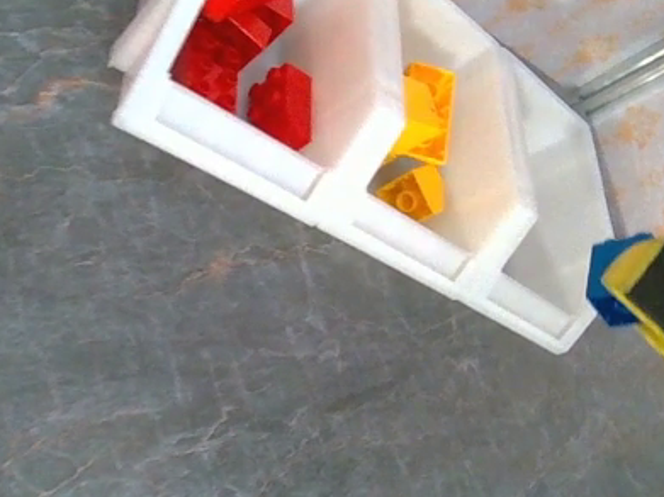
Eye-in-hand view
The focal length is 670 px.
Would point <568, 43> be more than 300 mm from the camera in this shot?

yep

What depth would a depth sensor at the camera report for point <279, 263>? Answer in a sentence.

It's about 363 mm away.

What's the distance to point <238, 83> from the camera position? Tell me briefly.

Approximately 389 mm.

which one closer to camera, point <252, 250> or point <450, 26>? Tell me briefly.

Should be point <252, 250>.

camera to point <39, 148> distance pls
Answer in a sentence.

It's 282 mm away.

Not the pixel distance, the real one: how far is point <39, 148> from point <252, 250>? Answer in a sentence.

It's about 119 mm.

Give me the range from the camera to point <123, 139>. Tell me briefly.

About 318 mm from the camera.

